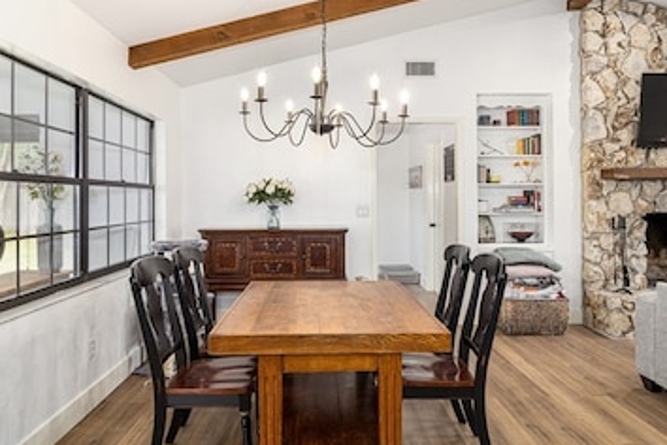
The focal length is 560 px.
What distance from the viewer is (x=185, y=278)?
319 centimetres

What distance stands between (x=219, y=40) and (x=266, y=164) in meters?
1.73

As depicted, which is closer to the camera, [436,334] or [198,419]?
[436,334]

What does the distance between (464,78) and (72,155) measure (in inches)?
153

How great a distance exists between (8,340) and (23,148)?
3.16 ft

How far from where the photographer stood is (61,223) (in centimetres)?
326

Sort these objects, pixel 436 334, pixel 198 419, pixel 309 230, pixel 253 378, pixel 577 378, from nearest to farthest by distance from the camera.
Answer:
pixel 436 334
pixel 253 378
pixel 198 419
pixel 577 378
pixel 309 230

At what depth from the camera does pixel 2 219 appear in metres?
2.67

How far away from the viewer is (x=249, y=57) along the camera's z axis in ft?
16.7

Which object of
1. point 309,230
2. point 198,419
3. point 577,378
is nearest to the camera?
point 198,419

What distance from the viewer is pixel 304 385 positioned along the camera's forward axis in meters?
3.05

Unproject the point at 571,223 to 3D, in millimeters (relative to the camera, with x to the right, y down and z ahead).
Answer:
(2440, 5, 5743)

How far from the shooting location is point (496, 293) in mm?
2490

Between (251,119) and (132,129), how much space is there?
1.42 meters

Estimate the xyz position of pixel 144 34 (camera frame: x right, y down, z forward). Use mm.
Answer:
(-1326, -1313, 3850)

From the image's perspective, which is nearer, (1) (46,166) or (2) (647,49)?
(1) (46,166)

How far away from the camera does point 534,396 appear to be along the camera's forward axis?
358cm

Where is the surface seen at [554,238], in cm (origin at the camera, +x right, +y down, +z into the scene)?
(227, 16, 575)

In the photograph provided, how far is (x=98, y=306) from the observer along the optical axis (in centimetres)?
355

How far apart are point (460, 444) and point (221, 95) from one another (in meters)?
4.06

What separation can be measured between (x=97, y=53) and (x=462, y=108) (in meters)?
3.59

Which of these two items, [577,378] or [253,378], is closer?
[253,378]

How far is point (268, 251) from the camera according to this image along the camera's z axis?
16.9ft
